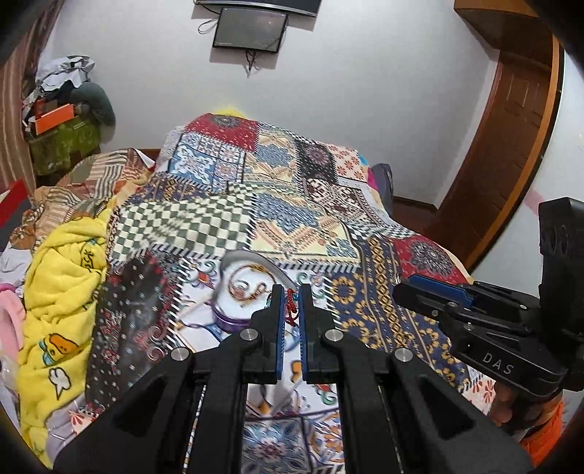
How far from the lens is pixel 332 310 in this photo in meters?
0.29

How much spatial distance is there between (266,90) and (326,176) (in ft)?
3.00

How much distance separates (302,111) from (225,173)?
40.33 inches

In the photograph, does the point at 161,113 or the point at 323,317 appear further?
the point at 161,113

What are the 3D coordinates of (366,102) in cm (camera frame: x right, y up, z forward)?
(52.1, 94.1, 133.3)

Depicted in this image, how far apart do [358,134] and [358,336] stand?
1.58m

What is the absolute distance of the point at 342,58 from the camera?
1097mm

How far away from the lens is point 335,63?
1124 mm

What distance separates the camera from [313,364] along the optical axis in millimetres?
68

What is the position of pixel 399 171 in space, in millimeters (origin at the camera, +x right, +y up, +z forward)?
(941, 557, 1769)

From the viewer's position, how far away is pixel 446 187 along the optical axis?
6.196ft

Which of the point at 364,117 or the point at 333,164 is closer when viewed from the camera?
the point at 333,164

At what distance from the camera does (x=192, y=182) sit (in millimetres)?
501

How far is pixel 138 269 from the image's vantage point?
25.2cm

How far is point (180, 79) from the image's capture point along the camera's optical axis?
3.381 ft

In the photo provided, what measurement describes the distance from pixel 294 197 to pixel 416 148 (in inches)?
65.98

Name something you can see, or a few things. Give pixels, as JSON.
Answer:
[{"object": "yellow blanket", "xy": [61, 276]}, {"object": "red thread bracelet", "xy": [289, 306]}]

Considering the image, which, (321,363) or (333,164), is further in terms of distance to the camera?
(333,164)
